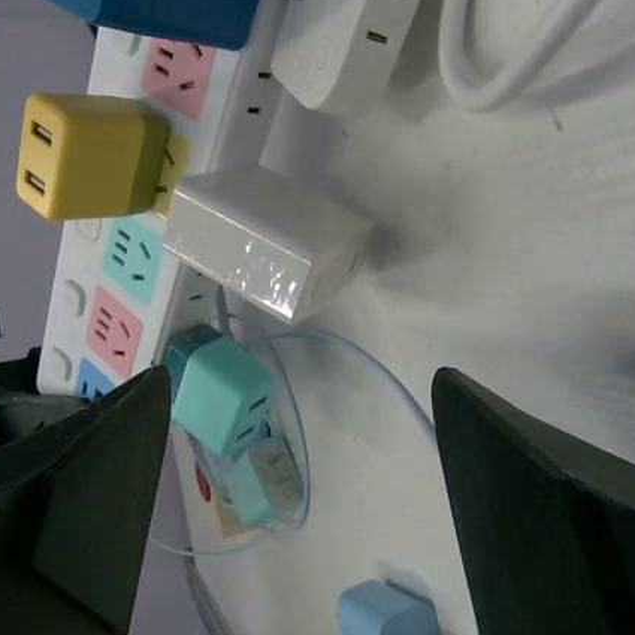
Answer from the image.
> Starting from the middle of the photo, should the arm slide left or right to avoid the yellow plug @ 93,148?
right
> Which answer, left or right, is the true side of the gripper where the yellow plug @ 93,148 sits in the camera view?
left
